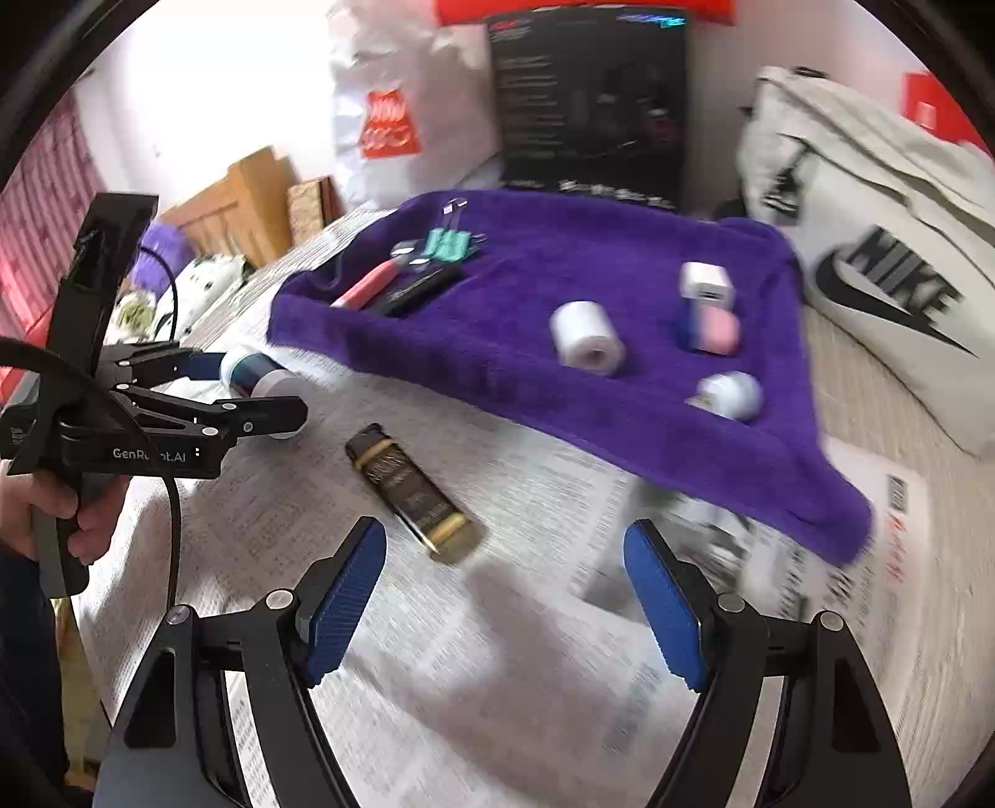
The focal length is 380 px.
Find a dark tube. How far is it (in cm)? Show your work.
Position in the image: (414, 495)
Edges: (393, 513), (429, 477)
Size in pixels = √((429 - 393)² + (513 - 477)²) = 51 px
Real size ≈ 2.2 cm
Distance from the camera = focal length · real size / size in pixels = 380 · 2.2 / 51 = 16.4 cm
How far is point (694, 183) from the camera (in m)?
0.352
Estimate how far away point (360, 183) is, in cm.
40.1
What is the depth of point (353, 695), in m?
0.108
